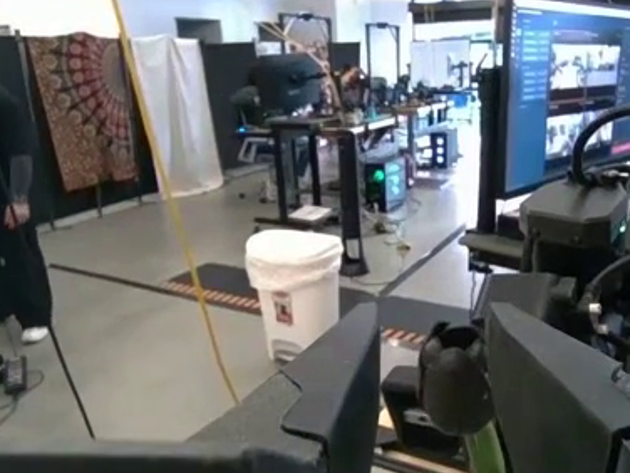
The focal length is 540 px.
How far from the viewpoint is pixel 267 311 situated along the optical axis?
260.4 centimetres

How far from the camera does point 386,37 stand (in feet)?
17.77

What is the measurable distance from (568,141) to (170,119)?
4.99 meters

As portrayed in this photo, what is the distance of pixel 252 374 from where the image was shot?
262.3cm

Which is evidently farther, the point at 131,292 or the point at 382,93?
the point at 382,93

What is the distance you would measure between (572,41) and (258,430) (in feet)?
4.29

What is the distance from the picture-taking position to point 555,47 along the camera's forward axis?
1.11 meters

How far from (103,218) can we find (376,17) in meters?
3.31

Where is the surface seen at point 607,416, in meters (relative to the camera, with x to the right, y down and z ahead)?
(0.035, 0.022, 0.060)

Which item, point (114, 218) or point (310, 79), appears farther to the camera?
point (114, 218)

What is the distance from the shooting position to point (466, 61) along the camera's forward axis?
5228 mm

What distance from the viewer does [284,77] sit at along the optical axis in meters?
4.05

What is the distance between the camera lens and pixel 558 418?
0.07 meters

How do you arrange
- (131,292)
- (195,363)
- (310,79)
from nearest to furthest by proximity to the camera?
(195,363), (131,292), (310,79)

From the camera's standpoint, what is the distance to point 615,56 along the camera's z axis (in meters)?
1.28

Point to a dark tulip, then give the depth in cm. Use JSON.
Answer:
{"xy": [454, 379], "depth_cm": 21.2}

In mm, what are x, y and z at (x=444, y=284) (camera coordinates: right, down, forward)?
(816, 299, 3328)

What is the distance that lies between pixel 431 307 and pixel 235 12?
4.22 metres
